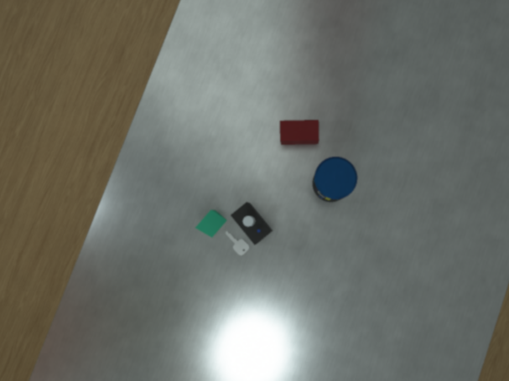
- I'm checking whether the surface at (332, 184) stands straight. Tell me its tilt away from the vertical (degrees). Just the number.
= 90
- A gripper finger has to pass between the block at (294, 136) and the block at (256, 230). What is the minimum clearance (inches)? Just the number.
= 4.6
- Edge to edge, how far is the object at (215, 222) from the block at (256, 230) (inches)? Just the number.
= 0.6
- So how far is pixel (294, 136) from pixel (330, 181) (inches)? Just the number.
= 5.0
